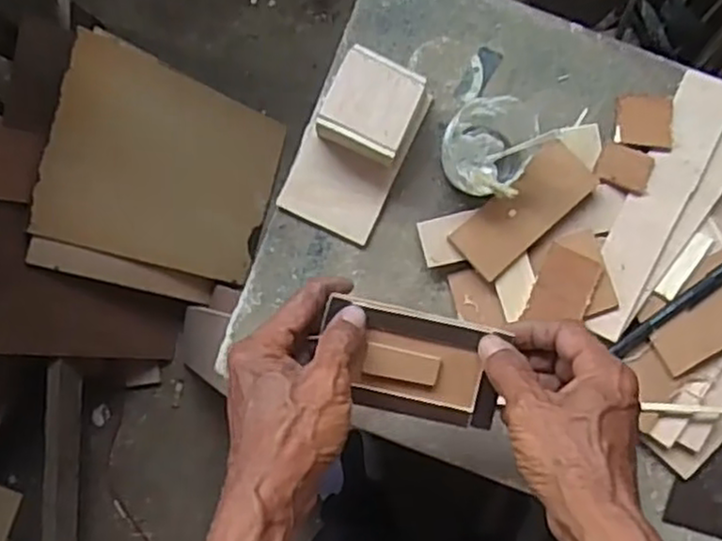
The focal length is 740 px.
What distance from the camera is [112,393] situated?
1106 millimetres

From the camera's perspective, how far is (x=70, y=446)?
974mm

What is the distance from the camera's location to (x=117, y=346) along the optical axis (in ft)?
3.293

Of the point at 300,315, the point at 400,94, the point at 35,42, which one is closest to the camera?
the point at 300,315

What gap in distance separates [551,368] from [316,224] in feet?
0.662

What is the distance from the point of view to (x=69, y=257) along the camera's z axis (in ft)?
3.023

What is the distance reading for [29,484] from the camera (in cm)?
110.3

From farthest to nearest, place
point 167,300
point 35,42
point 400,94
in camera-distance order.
point 167,300 > point 35,42 > point 400,94

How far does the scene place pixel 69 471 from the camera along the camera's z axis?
0.976 metres

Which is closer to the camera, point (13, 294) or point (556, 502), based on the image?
point (556, 502)

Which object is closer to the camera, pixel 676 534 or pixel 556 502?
pixel 556 502

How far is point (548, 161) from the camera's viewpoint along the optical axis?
54.1cm

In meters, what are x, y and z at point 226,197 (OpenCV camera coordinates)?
(-0.192, -0.104, 1.047)

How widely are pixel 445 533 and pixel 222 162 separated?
0.604 meters

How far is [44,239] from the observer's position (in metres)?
0.890

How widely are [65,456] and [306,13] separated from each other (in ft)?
2.386

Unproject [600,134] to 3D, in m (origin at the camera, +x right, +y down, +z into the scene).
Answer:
(0.181, -0.103, 0.558)

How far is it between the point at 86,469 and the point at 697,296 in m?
0.913

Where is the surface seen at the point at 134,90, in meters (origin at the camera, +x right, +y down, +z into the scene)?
(-0.285, -0.227, 0.929)

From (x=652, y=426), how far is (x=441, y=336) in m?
0.202

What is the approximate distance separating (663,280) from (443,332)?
0.644 ft

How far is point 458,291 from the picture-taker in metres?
0.548

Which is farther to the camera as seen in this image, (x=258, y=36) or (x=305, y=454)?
(x=258, y=36)
